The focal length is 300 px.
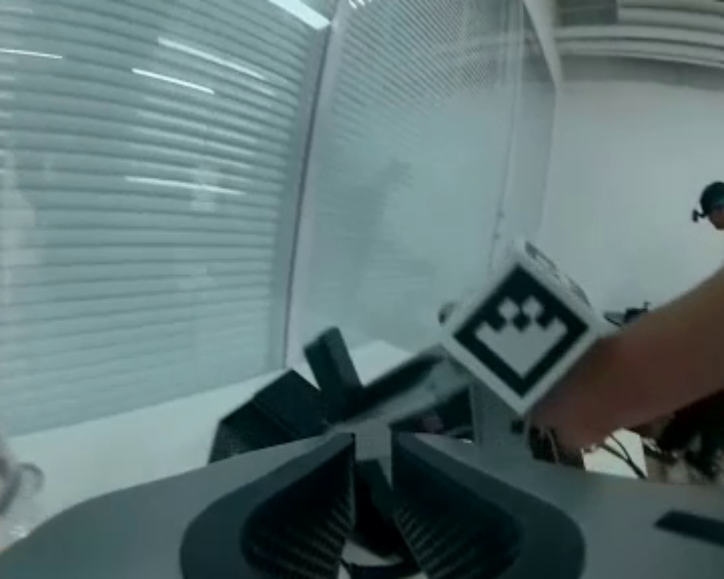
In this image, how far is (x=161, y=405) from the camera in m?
0.409

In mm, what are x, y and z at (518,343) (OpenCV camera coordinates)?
(78, 27, 139)

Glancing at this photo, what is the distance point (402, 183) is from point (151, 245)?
0.550m

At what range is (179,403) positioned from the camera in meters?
0.427

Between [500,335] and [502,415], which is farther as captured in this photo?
[502,415]

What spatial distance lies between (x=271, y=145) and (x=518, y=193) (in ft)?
4.581

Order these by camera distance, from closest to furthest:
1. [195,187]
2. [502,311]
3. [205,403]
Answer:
[502,311] → [195,187] → [205,403]

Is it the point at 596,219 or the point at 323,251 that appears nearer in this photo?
the point at 323,251

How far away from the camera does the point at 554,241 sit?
197.5 centimetres

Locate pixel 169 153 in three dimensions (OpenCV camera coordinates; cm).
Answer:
(-25.6, -18.1, 34.5)

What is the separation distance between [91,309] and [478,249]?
118.4 centimetres

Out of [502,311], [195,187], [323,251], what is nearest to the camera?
[502,311]

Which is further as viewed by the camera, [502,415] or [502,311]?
[502,415]

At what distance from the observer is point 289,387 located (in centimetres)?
33.0

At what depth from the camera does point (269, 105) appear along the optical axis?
42.9 cm

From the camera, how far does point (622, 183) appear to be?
5.553 feet

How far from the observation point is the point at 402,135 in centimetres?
66.3

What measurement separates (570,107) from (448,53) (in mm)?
1863

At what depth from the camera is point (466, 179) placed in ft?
3.097

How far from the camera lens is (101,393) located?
1.104ft

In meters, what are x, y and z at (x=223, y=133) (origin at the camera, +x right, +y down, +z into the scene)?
(-0.202, -0.228, 0.392)

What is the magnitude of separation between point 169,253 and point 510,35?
154.0 centimetres

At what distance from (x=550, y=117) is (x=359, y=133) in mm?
1964
